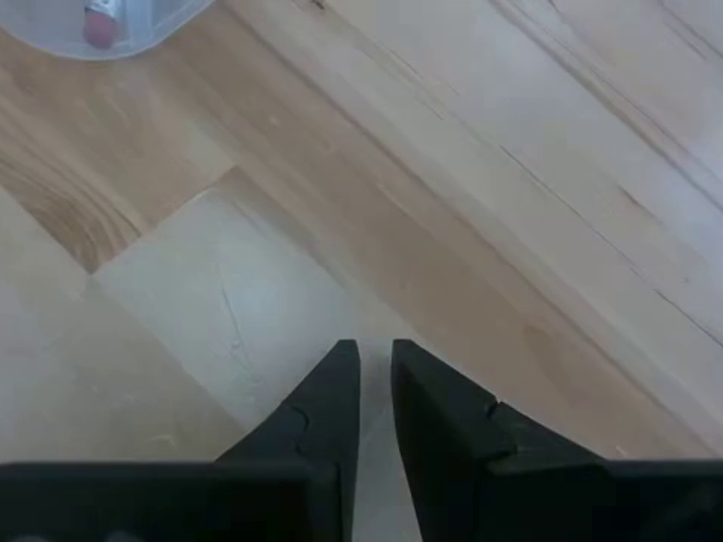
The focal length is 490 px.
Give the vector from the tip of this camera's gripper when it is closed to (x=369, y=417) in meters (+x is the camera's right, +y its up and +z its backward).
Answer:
(-0.001, -0.014, -0.001)

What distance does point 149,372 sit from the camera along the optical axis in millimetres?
99

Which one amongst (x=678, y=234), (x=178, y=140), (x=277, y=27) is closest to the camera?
(x=178, y=140)

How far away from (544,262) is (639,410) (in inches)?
1.80

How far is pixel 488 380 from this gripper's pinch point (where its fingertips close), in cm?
3.2

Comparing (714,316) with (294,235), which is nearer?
(294,235)

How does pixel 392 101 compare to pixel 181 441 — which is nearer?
pixel 181 441

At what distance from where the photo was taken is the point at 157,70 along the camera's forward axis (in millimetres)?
123

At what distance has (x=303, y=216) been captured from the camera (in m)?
0.122

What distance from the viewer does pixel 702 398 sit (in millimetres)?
142

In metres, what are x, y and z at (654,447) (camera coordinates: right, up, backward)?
(0.076, -0.046, -0.131)

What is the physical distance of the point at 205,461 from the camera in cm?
9.6

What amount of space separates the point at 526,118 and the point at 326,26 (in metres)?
0.068

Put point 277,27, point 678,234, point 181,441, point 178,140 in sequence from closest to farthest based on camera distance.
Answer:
point 181,441 < point 178,140 < point 277,27 < point 678,234

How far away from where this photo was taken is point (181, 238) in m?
0.110

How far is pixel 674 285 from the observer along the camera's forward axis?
15.3 centimetres

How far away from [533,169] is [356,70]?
6.1cm

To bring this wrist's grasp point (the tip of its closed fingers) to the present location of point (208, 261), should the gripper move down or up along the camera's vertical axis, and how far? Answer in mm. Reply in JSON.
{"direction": "up", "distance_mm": 21}

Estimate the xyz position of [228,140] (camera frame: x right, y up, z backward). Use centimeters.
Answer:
(-3.4, 3.3, -12.3)

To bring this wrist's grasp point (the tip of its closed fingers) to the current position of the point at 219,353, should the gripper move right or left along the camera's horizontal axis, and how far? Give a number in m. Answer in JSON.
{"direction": "left", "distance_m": 0.034}

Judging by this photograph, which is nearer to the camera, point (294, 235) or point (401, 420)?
point (401, 420)

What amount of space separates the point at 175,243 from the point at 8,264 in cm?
3.4

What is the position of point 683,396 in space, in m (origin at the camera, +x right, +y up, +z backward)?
(0.088, -0.035, -0.140)

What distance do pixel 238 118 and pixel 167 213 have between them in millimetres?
33

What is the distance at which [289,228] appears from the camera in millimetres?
120

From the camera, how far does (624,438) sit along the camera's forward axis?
129 millimetres

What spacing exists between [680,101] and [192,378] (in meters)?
0.193
